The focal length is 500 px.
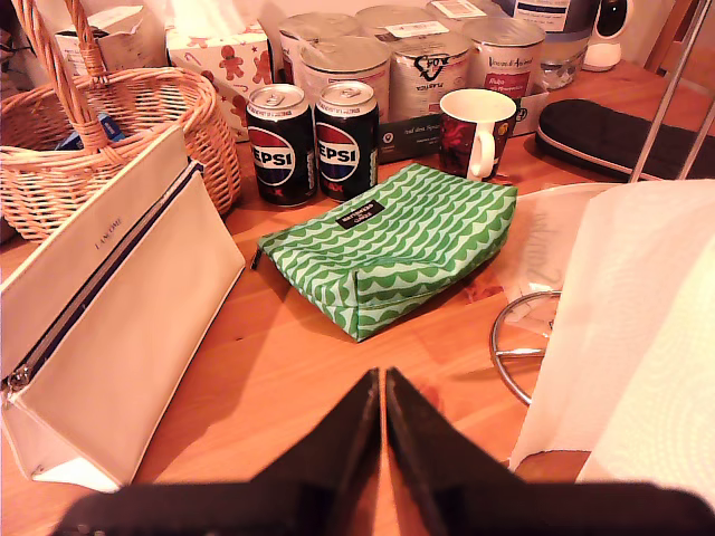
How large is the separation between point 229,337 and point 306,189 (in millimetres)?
201

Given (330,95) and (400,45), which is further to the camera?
(400,45)

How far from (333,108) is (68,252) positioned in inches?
11.34

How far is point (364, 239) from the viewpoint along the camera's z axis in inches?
17.25

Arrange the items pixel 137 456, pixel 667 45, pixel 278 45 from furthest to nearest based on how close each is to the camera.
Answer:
pixel 667 45, pixel 278 45, pixel 137 456

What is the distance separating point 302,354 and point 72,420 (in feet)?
0.510

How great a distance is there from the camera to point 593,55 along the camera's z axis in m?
0.800

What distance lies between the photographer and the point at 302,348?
0.382m

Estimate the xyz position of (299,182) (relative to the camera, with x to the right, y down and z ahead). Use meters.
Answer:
(-0.067, -0.094, 0.518)

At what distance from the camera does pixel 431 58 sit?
55.8 centimetres

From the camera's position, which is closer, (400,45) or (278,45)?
(400,45)

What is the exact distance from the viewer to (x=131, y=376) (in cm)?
31.5

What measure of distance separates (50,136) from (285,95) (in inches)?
9.28

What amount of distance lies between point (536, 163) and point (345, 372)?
0.371 meters

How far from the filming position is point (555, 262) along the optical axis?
45.0 centimetres

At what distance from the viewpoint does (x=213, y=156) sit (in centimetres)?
47.3

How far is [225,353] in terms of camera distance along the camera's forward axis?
0.378 meters

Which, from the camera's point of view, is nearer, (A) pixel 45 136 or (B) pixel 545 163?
(A) pixel 45 136

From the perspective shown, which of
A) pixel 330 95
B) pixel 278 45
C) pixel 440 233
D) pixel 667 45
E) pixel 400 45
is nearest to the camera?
pixel 440 233

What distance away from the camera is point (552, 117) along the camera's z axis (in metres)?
0.623

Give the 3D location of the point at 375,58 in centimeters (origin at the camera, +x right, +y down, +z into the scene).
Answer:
(1.1, -22.3, 52.4)

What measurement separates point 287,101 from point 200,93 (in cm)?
8.1

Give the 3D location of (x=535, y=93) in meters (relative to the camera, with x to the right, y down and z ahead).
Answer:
(0.221, -0.234, 0.658)
